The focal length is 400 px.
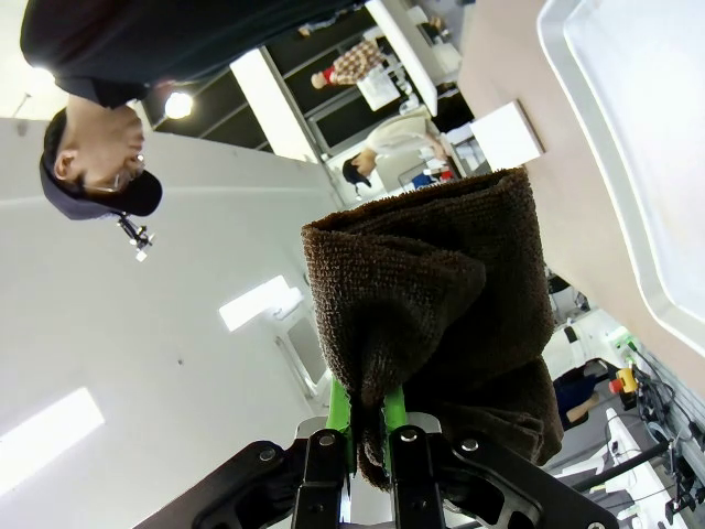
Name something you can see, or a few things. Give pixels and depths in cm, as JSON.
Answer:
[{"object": "brown cloth", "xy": [430, 299], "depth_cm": 11.6}]

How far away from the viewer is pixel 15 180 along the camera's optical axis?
1503 millimetres

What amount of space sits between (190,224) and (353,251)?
2.820m

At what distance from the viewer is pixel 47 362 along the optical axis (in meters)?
1.374

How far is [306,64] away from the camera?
19.679ft

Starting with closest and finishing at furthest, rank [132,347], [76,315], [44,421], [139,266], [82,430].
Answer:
[44,421]
[82,430]
[76,315]
[132,347]
[139,266]

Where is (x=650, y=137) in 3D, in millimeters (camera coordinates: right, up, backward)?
(270, 123, -277)

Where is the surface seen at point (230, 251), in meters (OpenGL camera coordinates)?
(-0.925, 0.163, -2.962)

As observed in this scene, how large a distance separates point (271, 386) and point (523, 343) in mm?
2760

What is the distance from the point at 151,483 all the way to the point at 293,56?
250.99 inches

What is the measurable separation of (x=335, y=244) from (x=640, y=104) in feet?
1.088

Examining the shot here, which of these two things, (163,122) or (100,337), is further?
(163,122)

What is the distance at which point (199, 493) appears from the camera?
0.078 meters

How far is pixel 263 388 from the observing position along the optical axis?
2.627 metres

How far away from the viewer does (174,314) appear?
2.206m

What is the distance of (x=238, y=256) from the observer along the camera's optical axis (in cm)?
303.6

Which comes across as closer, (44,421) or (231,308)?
(44,421)

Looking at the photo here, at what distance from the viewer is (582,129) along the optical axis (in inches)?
16.94
